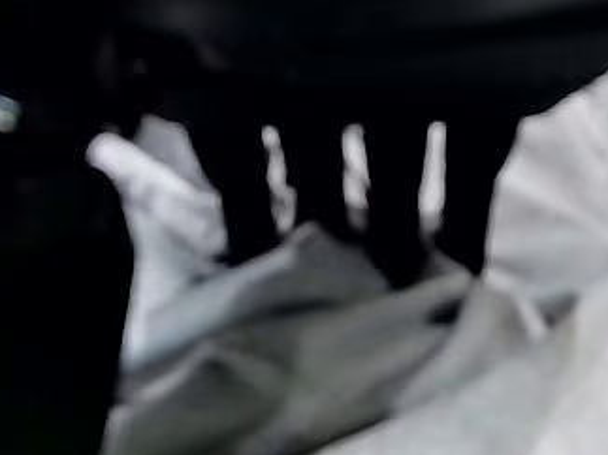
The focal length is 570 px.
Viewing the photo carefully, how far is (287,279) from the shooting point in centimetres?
9.8

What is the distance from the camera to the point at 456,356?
0.096 meters

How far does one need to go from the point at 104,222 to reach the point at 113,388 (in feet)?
0.056

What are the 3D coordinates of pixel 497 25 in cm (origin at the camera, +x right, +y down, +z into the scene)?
(2.0, -2.0, 5.7)

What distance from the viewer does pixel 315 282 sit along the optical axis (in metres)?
0.099

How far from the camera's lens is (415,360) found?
0.314 feet

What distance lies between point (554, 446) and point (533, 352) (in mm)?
17

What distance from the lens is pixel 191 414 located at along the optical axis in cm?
9.6

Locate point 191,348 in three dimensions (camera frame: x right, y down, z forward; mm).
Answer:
(-18, 20, 96)

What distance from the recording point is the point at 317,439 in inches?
3.59

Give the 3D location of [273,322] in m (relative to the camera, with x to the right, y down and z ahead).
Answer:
(-0.005, 0.016, 0.096)

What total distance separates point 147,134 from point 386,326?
0.212 feet

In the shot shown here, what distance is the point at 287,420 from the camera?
0.091 meters

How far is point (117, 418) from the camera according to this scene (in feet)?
0.320

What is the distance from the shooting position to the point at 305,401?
9.2cm

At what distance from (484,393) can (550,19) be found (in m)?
0.063
